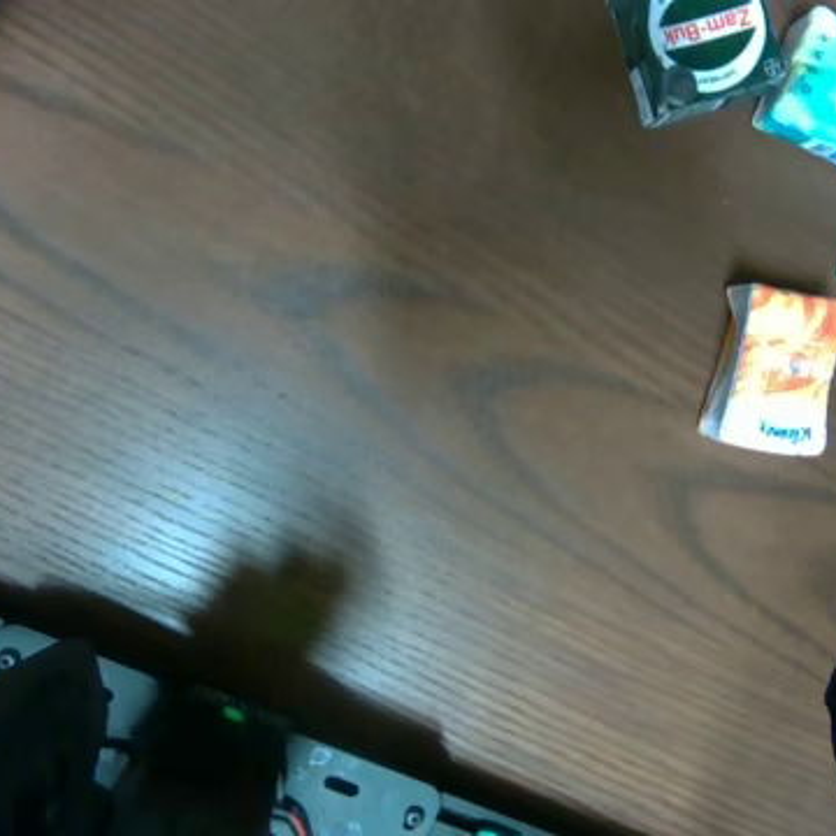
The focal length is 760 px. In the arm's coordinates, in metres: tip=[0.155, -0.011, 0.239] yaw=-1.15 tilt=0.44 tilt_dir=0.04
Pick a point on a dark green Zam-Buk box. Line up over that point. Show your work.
Dark green Zam-Buk box: at (700, 45)
Going straight down, the gripper lands at: (363, 464)
Error right in the picture ≈ 0.144 m
Error up in the picture ≈ 0.187 m
Picture right, in the arm's axes = (cos(yaw), sin(yaw)) = (cos(-1.15), sin(-1.15)) = (0.408, -0.913)
Picture up, in the arm's axes = (-sin(yaw), cos(yaw)) = (0.913, 0.408)
Move = error right × picture right + error up × picture up = 0.144 × (0.408, -0.913) + 0.187 × (0.913, 0.408) = (0.229, -0.055) m
Goal = tip + move = (0.155, -0.011) + (0.229, -0.055) = (0.384, -0.066) m
Length of the move = √(0.229² + (-0.055)²) = 0.236 m
Lined up before moving (within 0.02 m)? 0.236 ≥ 0.02, so no
